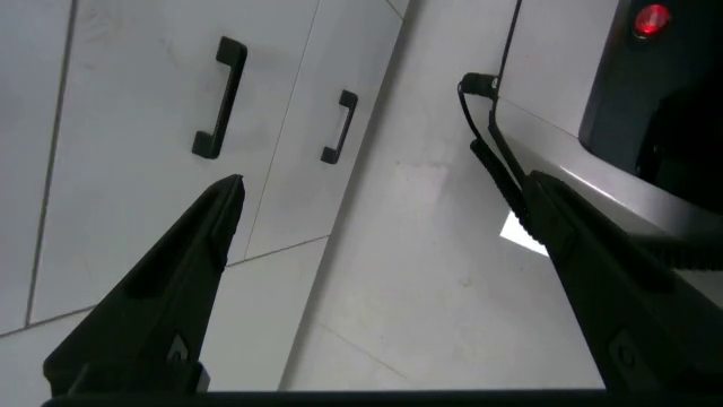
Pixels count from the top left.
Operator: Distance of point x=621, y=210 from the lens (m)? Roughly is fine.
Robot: 0.37 meters
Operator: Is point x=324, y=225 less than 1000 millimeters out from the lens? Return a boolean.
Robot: True
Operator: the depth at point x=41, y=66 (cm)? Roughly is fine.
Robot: 21 centimeters
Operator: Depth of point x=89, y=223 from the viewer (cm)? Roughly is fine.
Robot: 26 centimeters
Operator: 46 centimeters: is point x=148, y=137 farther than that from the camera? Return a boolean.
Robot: False
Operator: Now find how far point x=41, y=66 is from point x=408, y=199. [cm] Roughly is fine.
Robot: 56 centimeters
